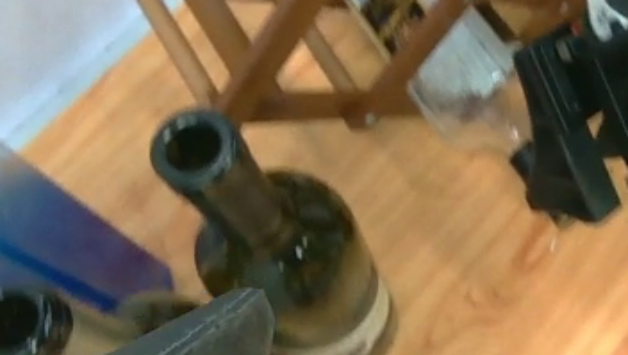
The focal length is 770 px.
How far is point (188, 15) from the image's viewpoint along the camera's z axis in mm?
652

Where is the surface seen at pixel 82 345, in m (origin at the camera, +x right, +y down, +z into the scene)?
(-0.073, 0.055, 0.270)

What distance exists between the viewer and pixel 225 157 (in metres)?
0.263

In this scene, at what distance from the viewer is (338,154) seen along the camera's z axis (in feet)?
1.905

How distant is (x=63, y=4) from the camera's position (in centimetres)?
61.7

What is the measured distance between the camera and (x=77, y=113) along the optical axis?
25.01 inches

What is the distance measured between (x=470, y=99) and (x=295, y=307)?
194 millimetres

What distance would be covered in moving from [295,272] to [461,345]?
0.211 metres

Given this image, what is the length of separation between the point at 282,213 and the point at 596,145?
168 millimetres

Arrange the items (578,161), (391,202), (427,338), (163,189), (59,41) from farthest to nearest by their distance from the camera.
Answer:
1. (59,41)
2. (163,189)
3. (391,202)
4. (427,338)
5. (578,161)

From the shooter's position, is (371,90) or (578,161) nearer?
(578,161)

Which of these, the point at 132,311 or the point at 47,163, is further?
the point at 47,163

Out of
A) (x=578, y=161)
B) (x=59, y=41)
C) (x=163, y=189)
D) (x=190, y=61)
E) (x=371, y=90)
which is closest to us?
(x=578, y=161)

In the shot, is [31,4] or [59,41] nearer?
[31,4]

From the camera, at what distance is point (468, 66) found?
47.0cm

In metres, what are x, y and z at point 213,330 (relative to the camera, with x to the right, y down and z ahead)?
(-0.015, 0.024, 0.128)

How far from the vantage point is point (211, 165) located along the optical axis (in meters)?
0.280

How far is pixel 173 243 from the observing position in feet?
1.899

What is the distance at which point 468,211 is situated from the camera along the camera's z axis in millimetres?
543

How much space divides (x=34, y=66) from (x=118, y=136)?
0.263 ft

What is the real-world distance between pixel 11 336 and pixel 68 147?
37.9 centimetres

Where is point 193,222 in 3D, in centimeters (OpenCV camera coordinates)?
(-8.2, 3.3, 58.2)

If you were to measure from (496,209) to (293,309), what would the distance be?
9.37 inches
